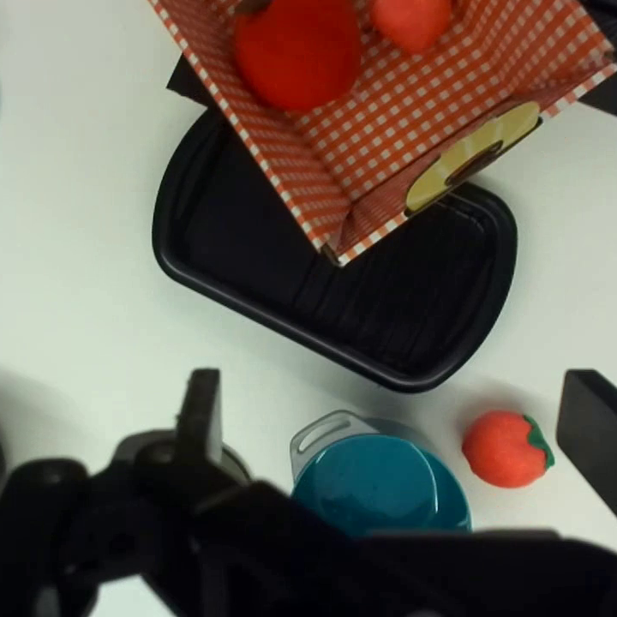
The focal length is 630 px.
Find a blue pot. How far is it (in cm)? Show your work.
Location: (370, 481)
Opposite edges: (292, 475), (448, 468)
Span in pixels = √((448 - 292)² + (475 - 468)²) = 156 px
True span ≈ 9.7 cm
Distance = focal length × true span / span in pixels = 630 × 9.7 / 156 = 39.2 cm
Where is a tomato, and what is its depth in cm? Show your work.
Location: (506, 449)
Opposite edges: (483, 412), (520, 487)
Span in pixels = √((520 - 483)² + (487 - 412)²) = 84 px
True span ≈ 5.4 cm
Distance = focal length × true span / span in pixels = 630 × 5.4 / 84 = 40.5 cm
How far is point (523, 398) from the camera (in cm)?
45.3
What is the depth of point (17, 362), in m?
0.51
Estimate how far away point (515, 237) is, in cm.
42.5
